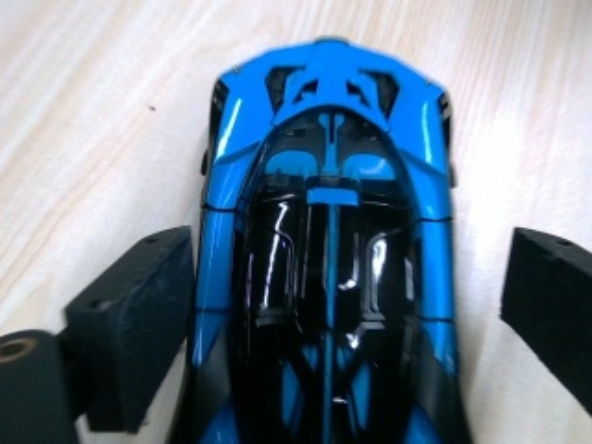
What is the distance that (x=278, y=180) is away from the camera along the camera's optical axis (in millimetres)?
87

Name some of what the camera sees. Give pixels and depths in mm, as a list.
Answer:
- car (330, 213): 78 mm

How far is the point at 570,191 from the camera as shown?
12.6 centimetres

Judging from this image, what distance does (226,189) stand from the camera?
8.9 centimetres

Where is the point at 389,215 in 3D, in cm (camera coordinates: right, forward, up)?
(1.9, 8.1, 0.1)

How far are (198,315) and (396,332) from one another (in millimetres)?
39

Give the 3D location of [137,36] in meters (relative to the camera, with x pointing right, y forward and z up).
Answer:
(-0.057, 0.147, 0.068)

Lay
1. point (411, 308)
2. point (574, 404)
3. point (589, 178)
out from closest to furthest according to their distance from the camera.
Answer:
point (411, 308), point (574, 404), point (589, 178)

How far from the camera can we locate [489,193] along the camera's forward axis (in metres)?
0.126

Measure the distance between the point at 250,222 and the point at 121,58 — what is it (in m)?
0.100

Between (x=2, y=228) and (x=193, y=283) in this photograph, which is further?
(x=2, y=228)

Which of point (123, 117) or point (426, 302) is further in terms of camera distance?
point (123, 117)

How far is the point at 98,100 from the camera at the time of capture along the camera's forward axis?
5.47 inches

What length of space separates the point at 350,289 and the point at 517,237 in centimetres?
4.0

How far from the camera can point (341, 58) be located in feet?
0.342

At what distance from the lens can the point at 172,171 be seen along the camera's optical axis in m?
0.130

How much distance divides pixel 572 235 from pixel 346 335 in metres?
0.093

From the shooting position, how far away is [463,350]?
0.111 metres
